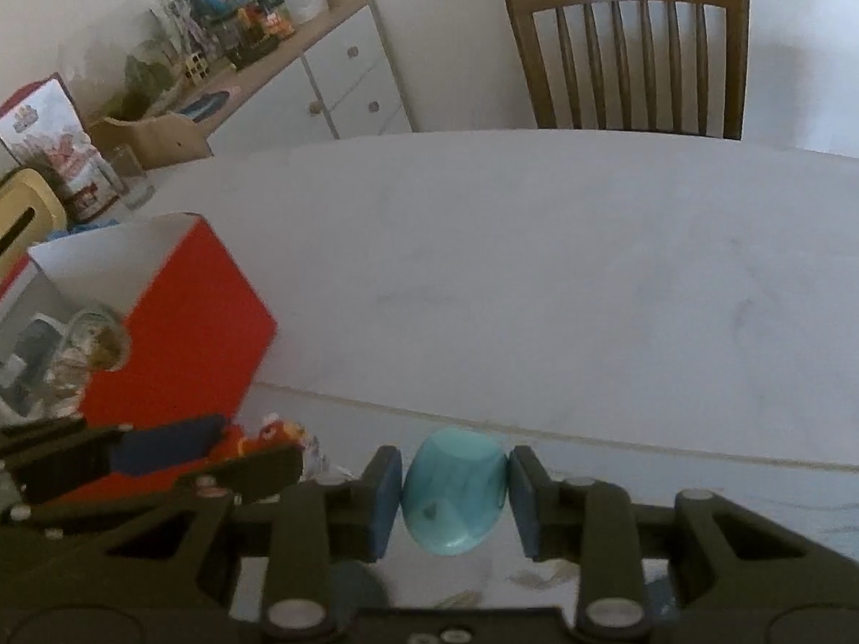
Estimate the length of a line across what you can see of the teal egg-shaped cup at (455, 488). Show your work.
True span ≈ 3.3 cm
Opposite edges: (444, 555), (465, 429)
Apparent span = √((465 − 444)² + (555 − 429)²) = 128 px
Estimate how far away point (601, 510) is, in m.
0.086
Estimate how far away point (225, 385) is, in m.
0.325
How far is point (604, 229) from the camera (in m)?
0.361
